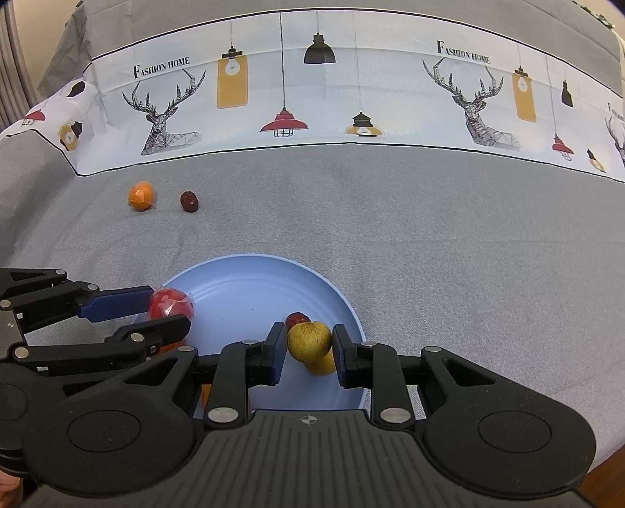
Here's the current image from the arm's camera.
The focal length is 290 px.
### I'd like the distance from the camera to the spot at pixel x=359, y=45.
Around 43.3cm.

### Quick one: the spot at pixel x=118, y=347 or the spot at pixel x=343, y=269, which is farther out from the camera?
The spot at pixel x=343, y=269, I'd say.

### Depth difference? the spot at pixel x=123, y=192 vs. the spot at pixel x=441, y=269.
I'd say 11.8cm.

